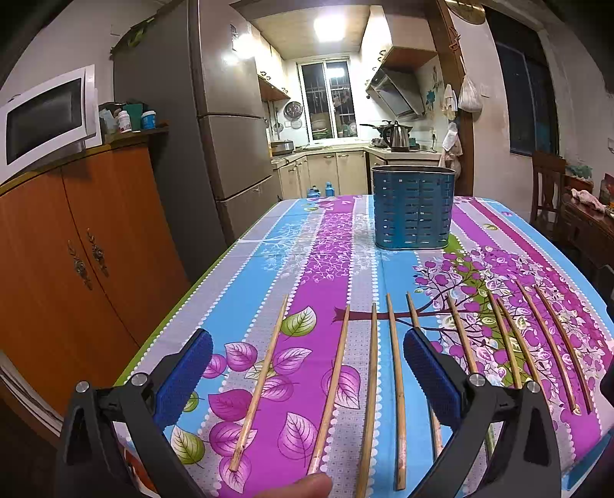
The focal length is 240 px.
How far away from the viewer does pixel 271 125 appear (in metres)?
3.061

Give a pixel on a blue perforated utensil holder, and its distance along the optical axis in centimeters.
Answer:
[413, 209], 36.2 centimeters

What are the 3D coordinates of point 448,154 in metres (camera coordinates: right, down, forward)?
(0.965, -0.723, 1.280)

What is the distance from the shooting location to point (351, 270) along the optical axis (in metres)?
0.370

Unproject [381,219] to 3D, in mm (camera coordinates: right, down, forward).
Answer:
(132, -72, 397)

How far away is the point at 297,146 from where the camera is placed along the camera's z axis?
10.748 feet

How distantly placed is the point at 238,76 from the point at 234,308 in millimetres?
1105

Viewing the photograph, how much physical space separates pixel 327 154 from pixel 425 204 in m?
2.902

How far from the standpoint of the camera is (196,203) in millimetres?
889

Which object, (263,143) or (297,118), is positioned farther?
(297,118)

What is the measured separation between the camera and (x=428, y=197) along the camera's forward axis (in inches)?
13.66

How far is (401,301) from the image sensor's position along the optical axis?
0.289 meters

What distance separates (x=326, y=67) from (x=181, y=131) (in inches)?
126.78

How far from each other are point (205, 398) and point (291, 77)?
3869mm

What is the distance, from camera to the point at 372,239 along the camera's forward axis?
0.452m

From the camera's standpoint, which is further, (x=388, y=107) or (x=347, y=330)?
(x=388, y=107)

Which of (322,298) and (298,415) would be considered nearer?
(298,415)

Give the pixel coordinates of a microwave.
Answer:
[46, 115]

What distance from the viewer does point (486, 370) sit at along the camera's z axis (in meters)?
0.170

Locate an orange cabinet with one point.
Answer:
[77,268]

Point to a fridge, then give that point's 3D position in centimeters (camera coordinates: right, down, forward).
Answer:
(226,134), at (-32.6, -51.9, 83.2)
